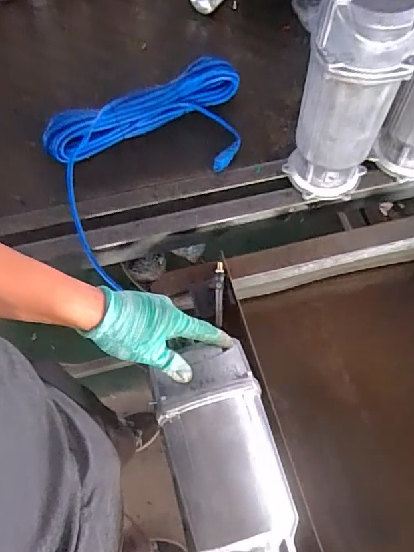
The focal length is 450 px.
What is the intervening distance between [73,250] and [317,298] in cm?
44.7

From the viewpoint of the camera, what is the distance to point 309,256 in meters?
0.740

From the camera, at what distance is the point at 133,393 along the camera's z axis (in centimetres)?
141.8

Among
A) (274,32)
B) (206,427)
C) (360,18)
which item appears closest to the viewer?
(206,427)

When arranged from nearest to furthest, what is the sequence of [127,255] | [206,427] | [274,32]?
1. [206,427]
2. [127,255]
3. [274,32]

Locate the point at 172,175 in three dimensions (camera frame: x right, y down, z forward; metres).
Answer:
(-0.061, -0.173, 0.834)

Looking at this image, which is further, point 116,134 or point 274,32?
point 274,32

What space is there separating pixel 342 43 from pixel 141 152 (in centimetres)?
40.0

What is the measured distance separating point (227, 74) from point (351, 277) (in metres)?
0.447

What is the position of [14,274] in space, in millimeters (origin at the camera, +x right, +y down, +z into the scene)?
(-184, 2, 434)

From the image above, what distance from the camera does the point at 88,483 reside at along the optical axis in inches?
15.36

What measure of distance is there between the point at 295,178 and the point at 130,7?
0.555 meters

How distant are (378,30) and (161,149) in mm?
420

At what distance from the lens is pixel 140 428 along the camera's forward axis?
1.355 m

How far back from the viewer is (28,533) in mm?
282

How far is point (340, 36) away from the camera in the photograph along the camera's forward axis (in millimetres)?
578

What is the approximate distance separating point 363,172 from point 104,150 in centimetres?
45.9

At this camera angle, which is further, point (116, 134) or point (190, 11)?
point (190, 11)

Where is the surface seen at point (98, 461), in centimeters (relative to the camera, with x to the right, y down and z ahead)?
(-10.4, 17.8, 40.7)

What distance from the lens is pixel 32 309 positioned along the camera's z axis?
44.5 centimetres

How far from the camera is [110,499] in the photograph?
427 millimetres

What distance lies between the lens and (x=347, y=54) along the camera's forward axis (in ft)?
1.881
